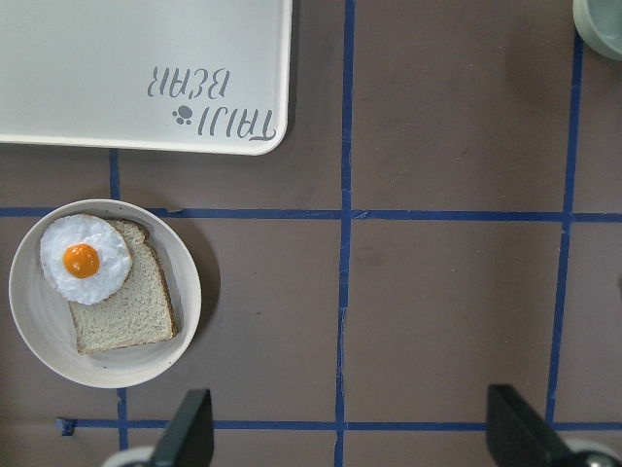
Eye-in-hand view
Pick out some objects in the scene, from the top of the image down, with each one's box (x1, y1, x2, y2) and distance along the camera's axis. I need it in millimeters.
1. white rectangular tray: [0, 0, 293, 155]; 460 mm
2. white plate: [9, 199, 201, 388]; 475 mm
3. fried egg: [40, 214, 132, 305]; 448 mm
4. bread slice: [69, 220, 178, 354]; 469 mm

